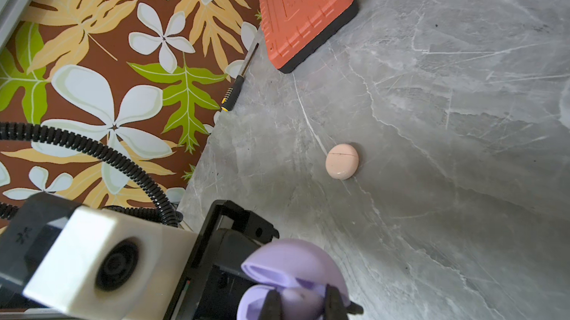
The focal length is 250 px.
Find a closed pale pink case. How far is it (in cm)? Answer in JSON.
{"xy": [342, 162], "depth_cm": 35.4}
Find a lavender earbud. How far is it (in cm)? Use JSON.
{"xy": [300, 306], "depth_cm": 8.7}
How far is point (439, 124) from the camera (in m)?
0.307
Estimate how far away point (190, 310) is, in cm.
13.6
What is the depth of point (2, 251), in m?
0.089
